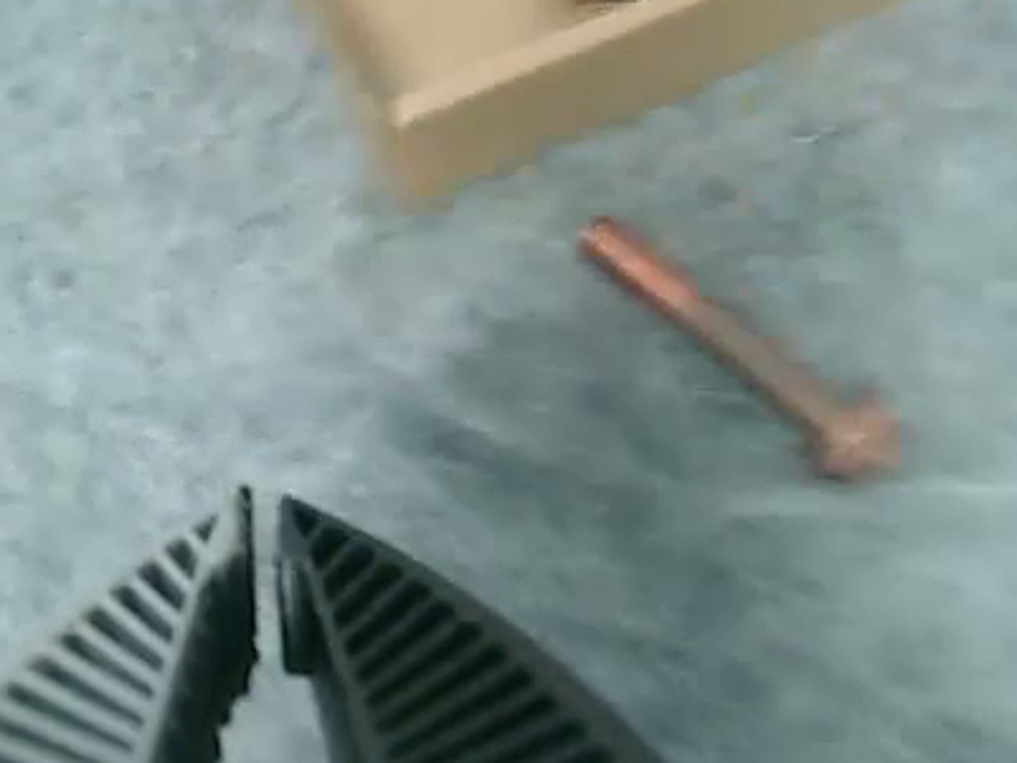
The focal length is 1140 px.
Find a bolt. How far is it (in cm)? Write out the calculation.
Position in the image: (734, 346)
Edges: (623, 224), (885, 470)
Span in pixels = √((885 − 623)² + (470 − 224)²) = 359 px
Actual span ≈ 6.9 cm
Distance = focal length × actual span / span in pixels = 1140 × 6.9 / 359 = 21.9 cm
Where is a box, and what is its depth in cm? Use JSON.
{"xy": [703, 19], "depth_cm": 22.4}
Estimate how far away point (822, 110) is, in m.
0.241
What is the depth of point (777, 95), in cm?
24.4
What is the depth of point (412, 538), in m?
0.227
